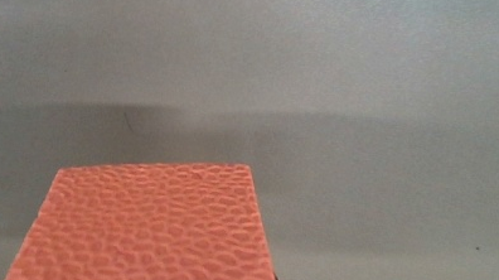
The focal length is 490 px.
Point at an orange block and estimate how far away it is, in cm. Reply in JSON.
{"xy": [140, 274], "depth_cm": 10.3}
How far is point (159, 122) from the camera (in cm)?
22.4
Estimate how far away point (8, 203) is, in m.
0.238
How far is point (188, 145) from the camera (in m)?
0.226
